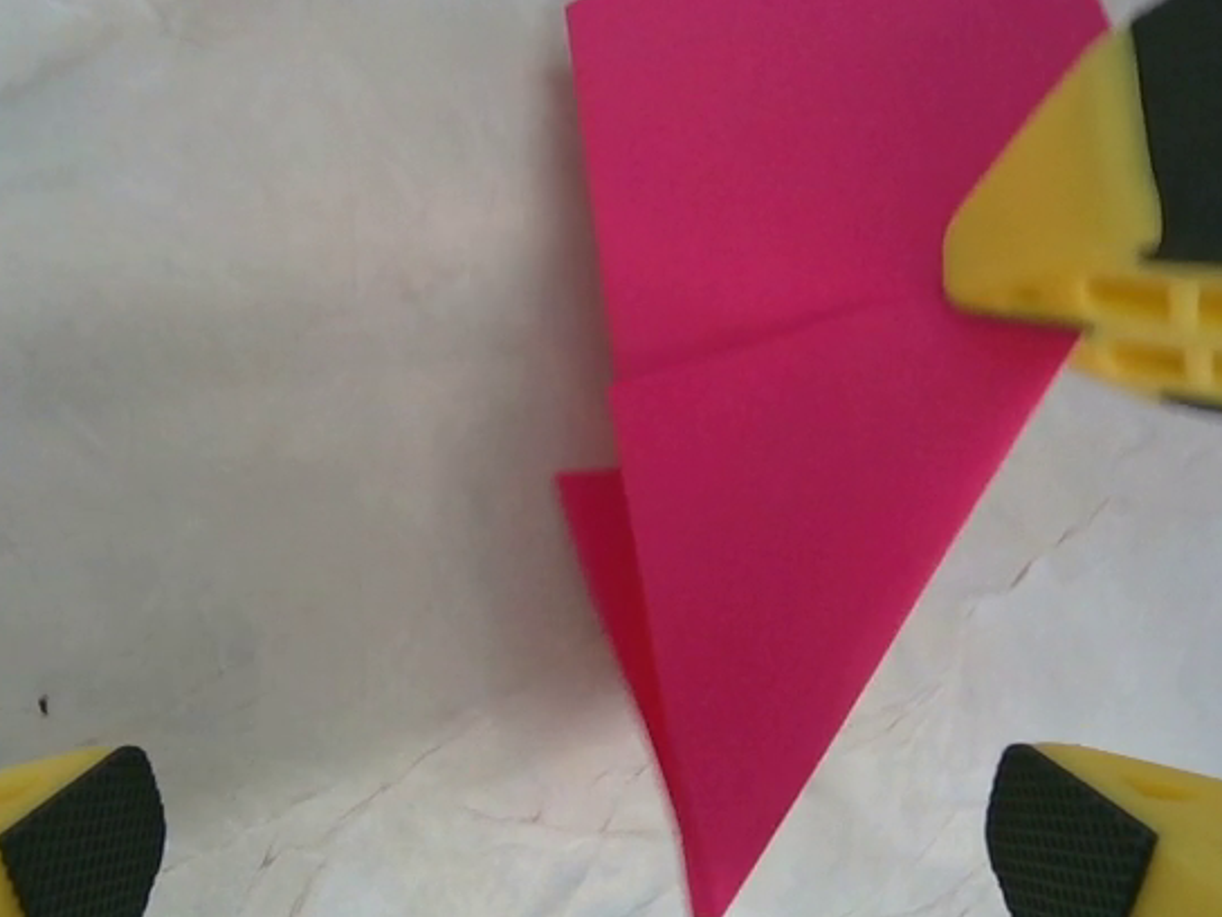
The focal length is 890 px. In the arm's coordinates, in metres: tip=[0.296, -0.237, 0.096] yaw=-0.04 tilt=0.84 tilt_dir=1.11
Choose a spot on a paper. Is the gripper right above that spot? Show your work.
Paper: at (798, 88)
Spot straight below the gripper: (389, 768)
Error right in the picture ≈ 0.061 m
Error up in the picture ≈ 0.129 m
Picture right, in the arm's axes = (cos(yaw), sin(yaw)) = (cos(-0.04), sin(-0.04)) = (0.999, -0.040)
Picture up, in the arm's axes = (-sin(yaw), cos(yaw)) = (0.040, 0.999)
Move = error right × picture right + error up × picture up = 0.061 × (0.999, -0.040) + 0.129 × (0.040, 0.999) = (0.066, 0.126) m
Target = tip + move = (0.296, -0.237) + (0.066, 0.126) = (0.362, -0.111) m
Distance to move = √(0.066² + 0.126²) = 0.142 m
Lined up (within 0.02 m)? 0.142 ≥ 0.02, so no
